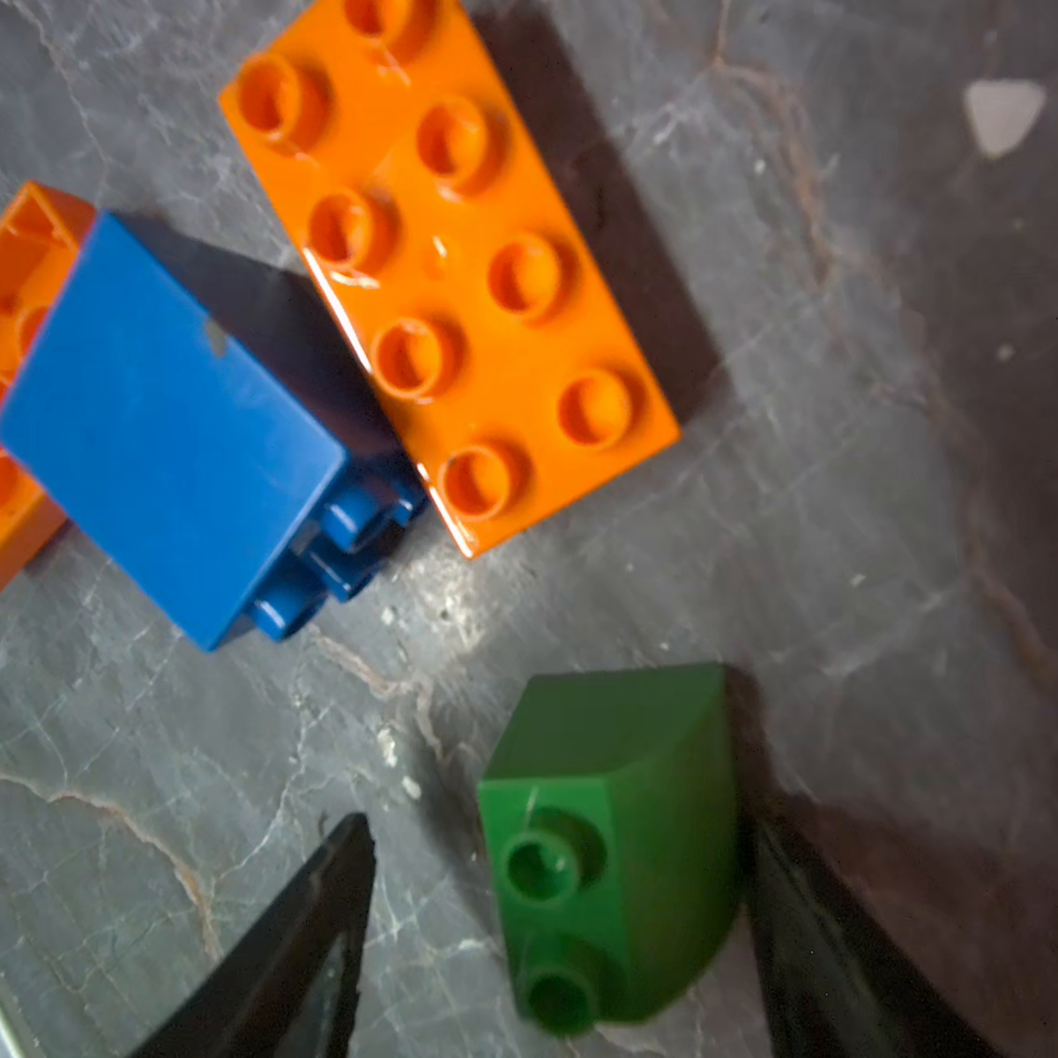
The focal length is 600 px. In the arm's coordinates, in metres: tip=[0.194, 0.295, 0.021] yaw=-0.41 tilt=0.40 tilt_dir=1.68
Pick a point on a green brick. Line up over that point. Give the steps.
Green brick: pixel (609, 784)
Spot straight below the gripper: (543, 853)
Gap right in the picture ≈ 0.012 m
Gap up in the picture ≈ 0.025 m
Picture right, in the arm's axes = (cos(yaw), sin(yaw)) = (cos(-0.41), sin(-0.41)) = (0.917, -0.399)
Picture up, in the arm's axes = (-sin(yaw), cos(yaw)) = (0.399, 0.917)
Move = gap right · picture right + gap up · picture up = 0.012 · (0.917, -0.399) + 0.025 · (0.399, 0.917) = (0.021, 0.018) m
Target = tip + move = (0.194, 0.295) + (0.021, 0.018) = (0.215, 0.313) m
Length of the move = √(0.021² + 0.018²) = 0.028 m
Lined up before the move (within 0.02 m)? 0.028 ≥ 0.02, so no
